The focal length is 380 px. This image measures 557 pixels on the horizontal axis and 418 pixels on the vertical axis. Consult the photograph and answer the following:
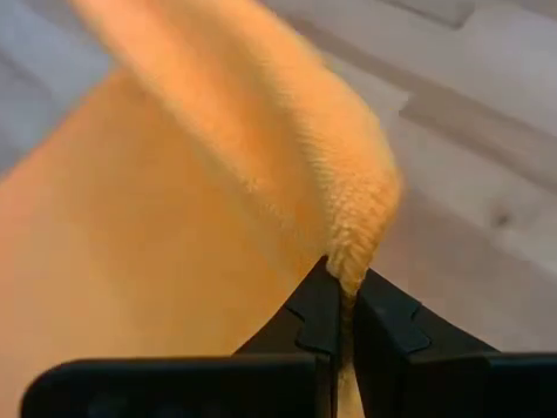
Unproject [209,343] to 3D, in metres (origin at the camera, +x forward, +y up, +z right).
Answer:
(0.213, -0.074, -0.037)

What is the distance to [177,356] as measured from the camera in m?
0.219

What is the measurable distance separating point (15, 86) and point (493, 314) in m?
0.393

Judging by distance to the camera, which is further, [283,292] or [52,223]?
[52,223]

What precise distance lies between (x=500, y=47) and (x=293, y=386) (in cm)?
21.7

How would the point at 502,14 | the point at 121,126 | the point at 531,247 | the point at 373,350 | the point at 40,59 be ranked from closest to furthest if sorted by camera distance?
1. the point at 373,350
2. the point at 531,247
3. the point at 502,14
4. the point at 121,126
5. the point at 40,59

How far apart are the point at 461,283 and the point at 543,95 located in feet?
0.332

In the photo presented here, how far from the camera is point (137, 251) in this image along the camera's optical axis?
9.75 inches

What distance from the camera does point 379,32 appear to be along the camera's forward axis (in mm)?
218

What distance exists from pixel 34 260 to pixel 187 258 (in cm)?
12.5

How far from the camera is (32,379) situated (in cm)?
25.8

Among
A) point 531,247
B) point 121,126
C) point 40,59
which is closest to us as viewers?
point 531,247

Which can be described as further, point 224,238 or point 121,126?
point 121,126

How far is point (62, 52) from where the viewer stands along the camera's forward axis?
0.327 meters

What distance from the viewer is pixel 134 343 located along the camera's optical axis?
0.232 meters

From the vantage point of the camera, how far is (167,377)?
0.036 m

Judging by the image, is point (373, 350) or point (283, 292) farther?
point (283, 292)

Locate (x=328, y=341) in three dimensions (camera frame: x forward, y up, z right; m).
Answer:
(0.062, -0.022, 0.008)

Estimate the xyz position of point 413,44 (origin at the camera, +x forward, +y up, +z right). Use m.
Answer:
(0.208, 0.093, 0.076)

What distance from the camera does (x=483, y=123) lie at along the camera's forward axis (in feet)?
0.600

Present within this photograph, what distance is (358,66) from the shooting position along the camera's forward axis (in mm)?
218

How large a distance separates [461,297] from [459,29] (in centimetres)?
14.3

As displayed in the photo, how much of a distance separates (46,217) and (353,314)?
10.61 inches
